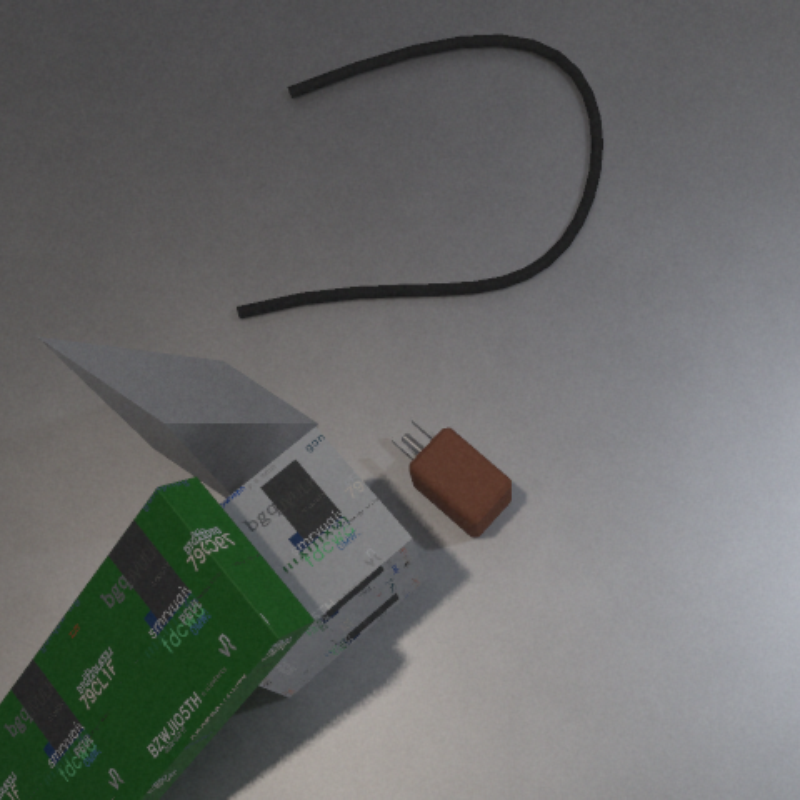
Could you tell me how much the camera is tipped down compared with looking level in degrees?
71
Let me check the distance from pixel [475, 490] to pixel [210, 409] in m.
0.12
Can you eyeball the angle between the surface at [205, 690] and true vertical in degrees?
53
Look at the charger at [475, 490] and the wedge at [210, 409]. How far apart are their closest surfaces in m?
0.04
